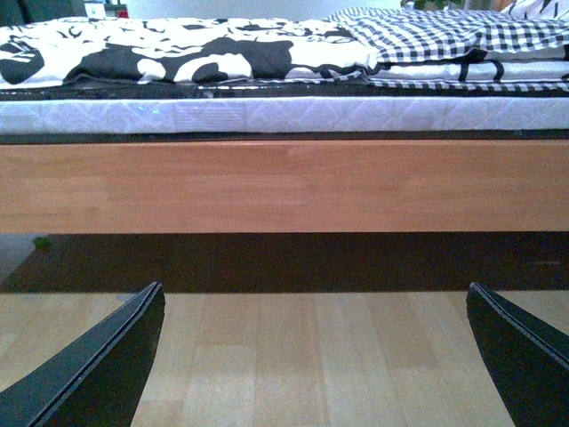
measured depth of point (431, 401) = 636 mm
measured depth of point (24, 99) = 585 mm
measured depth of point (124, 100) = 577 mm
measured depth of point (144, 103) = 579 mm
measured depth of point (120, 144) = 583 mm
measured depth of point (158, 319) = 94 mm
